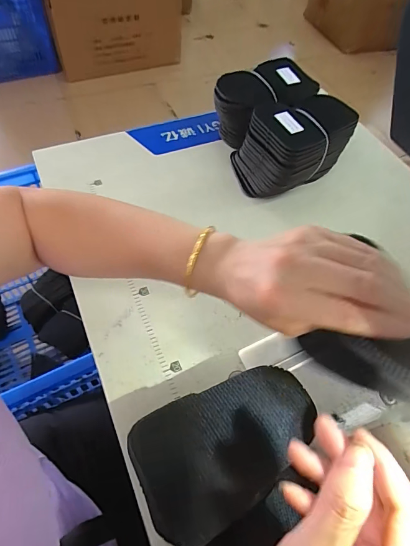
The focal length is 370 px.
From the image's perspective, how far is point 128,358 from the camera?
0.38m

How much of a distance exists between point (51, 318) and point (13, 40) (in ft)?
5.28

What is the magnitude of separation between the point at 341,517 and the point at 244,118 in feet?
1.66

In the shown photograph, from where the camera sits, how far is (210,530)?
0.26 meters

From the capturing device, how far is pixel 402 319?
214 mm

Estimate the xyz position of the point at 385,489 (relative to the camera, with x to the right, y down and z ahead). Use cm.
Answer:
(9.0, 10.8, 18.2)

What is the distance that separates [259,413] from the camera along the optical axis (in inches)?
11.74

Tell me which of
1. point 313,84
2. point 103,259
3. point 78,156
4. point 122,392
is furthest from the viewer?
point 78,156

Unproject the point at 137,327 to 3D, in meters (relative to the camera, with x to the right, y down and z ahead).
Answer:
(-0.074, 0.060, 0.404)

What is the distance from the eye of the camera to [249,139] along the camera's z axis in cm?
49.1

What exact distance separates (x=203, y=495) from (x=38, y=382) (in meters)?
0.34

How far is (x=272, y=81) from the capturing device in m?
0.53

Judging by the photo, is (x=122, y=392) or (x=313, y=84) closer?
(x=122, y=392)

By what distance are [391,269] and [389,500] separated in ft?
0.40

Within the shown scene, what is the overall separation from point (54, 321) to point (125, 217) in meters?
0.69

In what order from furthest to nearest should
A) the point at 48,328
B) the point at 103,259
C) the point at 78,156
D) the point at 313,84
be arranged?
1. the point at 48,328
2. the point at 78,156
3. the point at 313,84
4. the point at 103,259

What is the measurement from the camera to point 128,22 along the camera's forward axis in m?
1.89

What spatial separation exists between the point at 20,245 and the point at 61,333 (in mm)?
664

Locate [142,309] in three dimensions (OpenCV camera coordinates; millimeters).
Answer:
(-71, 41, 415)

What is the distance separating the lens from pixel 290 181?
1.559ft

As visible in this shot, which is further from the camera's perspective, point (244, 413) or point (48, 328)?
point (48, 328)

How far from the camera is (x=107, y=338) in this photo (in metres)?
0.39

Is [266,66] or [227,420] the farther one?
[266,66]
